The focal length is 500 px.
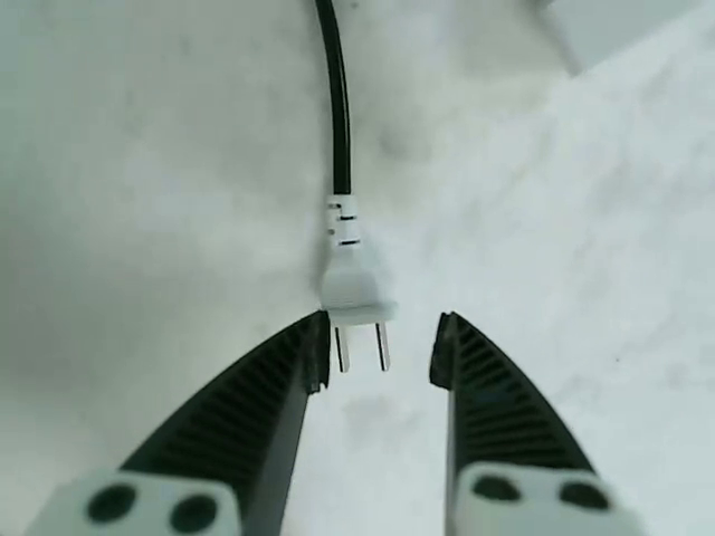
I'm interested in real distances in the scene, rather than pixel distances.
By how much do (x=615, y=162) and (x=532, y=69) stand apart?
0.036m

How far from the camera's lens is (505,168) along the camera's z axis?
0.144m

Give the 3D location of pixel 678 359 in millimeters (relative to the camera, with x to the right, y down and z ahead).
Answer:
(102, 30, 167)

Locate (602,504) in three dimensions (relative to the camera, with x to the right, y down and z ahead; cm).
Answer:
(3.3, 3.3, 7.2)

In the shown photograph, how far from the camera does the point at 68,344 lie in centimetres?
15.8

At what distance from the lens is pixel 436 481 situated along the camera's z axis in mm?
181

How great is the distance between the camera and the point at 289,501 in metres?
0.182

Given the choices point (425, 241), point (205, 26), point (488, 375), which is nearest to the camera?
point (488, 375)

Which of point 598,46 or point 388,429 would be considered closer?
point 598,46

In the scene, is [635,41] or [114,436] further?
[114,436]

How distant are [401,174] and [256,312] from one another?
0.061m

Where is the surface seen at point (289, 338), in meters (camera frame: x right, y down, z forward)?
(-0.019, 0.017, 0.121)

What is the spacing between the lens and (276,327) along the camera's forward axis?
158mm

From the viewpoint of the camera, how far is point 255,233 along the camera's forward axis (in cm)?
14.8

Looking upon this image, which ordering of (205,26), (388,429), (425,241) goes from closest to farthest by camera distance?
(205,26)
(425,241)
(388,429)

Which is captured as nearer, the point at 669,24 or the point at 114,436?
the point at 669,24

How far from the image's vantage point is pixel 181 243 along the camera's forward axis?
14.9 cm

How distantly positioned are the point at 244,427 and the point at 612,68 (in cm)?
12.9

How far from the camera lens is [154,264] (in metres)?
0.150

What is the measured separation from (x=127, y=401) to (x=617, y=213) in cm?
16.5

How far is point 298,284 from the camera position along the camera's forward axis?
0.504 ft

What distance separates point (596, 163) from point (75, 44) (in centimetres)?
14.4
